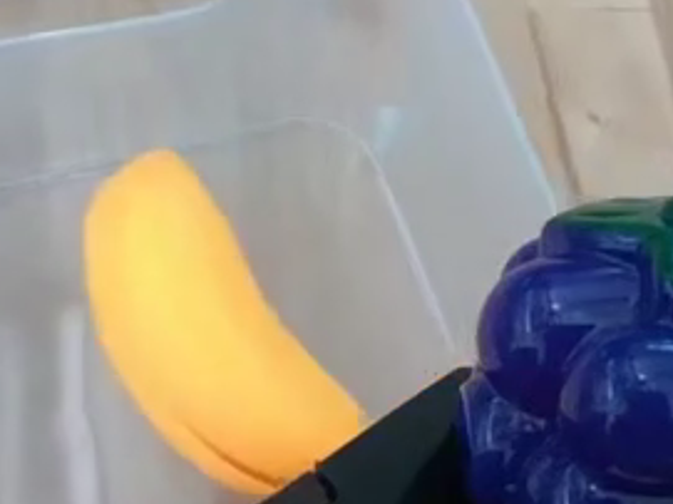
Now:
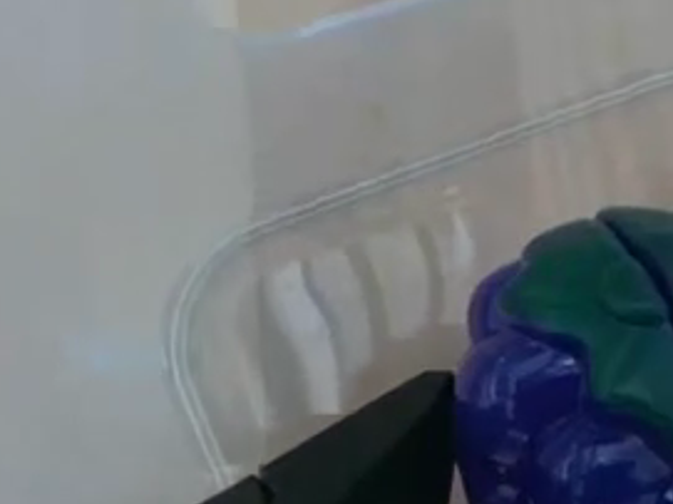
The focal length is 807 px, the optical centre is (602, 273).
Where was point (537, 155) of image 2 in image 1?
[68, 189]
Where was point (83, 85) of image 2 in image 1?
out of view
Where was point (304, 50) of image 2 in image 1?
out of view
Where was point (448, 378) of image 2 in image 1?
on the gripper
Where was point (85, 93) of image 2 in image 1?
out of view
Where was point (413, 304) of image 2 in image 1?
out of view
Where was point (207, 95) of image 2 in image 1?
out of view
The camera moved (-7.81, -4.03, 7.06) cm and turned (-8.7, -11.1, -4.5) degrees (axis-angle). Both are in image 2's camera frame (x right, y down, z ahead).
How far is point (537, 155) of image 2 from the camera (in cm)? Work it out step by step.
Match in image 1: (68, 189)
Lens distortion: too large to triangulate
Depth by eye ≈ 14.3 cm
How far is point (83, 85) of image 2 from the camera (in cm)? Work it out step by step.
Match in image 1: out of view, so can't triangulate
Depth by eye ≈ 13.0 cm
